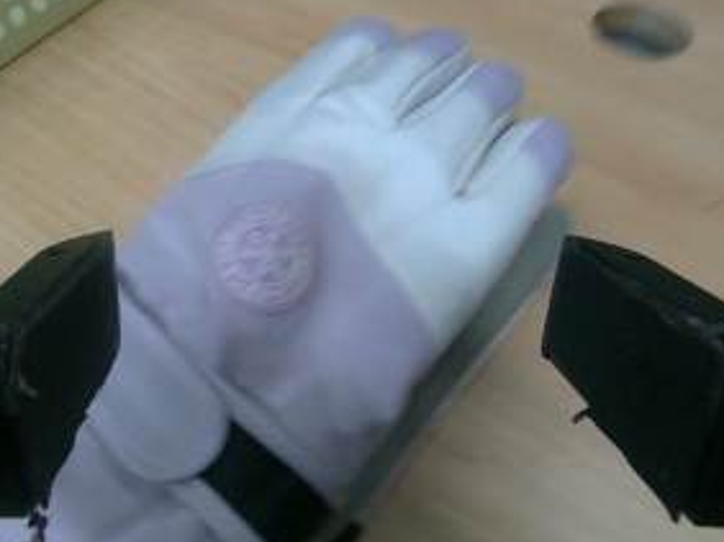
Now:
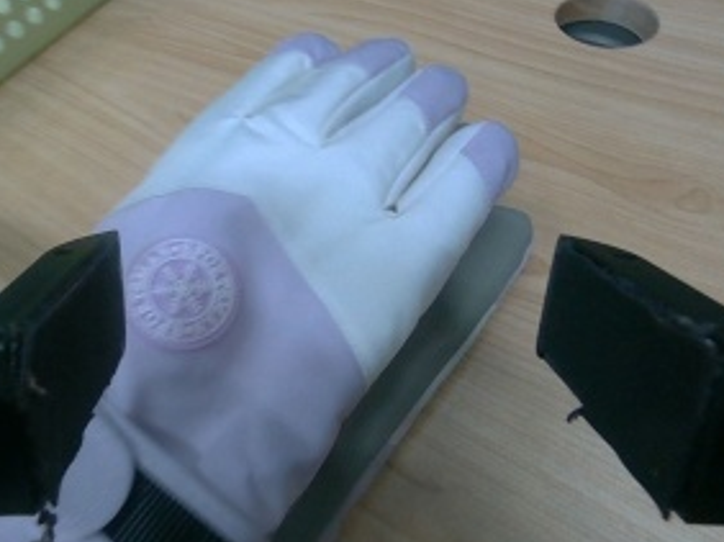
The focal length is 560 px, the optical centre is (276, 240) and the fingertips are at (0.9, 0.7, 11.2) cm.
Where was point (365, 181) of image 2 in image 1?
[435, 165]
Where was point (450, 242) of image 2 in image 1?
[513, 229]
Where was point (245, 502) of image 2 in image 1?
[329, 455]
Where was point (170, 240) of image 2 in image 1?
[255, 207]
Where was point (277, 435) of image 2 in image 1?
[352, 397]
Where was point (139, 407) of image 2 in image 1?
[226, 363]
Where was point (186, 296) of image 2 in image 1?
[271, 261]
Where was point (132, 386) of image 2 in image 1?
[219, 343]
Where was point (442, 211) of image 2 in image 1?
[506, 200]
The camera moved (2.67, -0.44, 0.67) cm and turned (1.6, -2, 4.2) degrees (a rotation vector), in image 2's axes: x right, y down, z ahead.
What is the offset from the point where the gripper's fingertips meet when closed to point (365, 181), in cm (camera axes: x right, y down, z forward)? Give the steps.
Match in image 1: (435, 165)
Lens distortion: small
Corrected for the turn = (435, 165) rotated by (-1.6, 2, -4.2) degrees = (450, 168)
Shift in x = 450 - 365 = 85 px
Pixels from centre = 450 - 276 = 174 px
Depth = (focal length · move right - pixels from centre · move ahead) / shift = (560 · 2.67 - 174 · 0.67) / 85 = (1495.2 - 116.58) / 85 = 1378.62 / 85 = 16.2 cm
Right of the camera = (x - centre x) · depth / focal length = (365 - 276) · 16.2 / 560 = 2.6 cm
Down from the camera = (y - centre y) · depth / focal length = (181 - 240) · 16.2 / 560 = -1.7 cm
From the fingertips = (right, down, depth) - fingertips = (2.6, -1.7, 16.2) - (0.9, 0.7, 11.2) = (1.7, -2.4, 5.0) cm
Would closing now pinch that exact spot? no
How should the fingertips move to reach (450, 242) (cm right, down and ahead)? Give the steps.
Match in image 1: (513, 229)
Lens distortion: small
Corrected for the turn = (513, 229) rotated by (-1.6, 2, -4.2) degrees = (535, 226)
Shift in x = 535 - 450 = 85 px
Pixels from centre = 535 - 276 = 259 px
Depth = (focal length · move right - pixels from centre · move ahead) / shift = (560 · 2.67 - 259 · 0.67) / 85 = (1495.2 - 173.53) / 85 = 1321.67 / 85 = 15.5 cm
Right of the camera = (x - centre x) · depth / focal length = (450 - 276) · 15.5 / 560 = 4.8 cm
Down from the camera = (y - centre y) · depth / focal length = (242 - 240) · 15.5 / 560 = 0.1 cm
From the fingertips = (right, down, depth) - fingertips = (4.8, 0.1, 15.5) - (0.9, 0.7, 11.2) = (3.9, -0.6, 4.3) cm
Would closing now pinch that exact spot? no
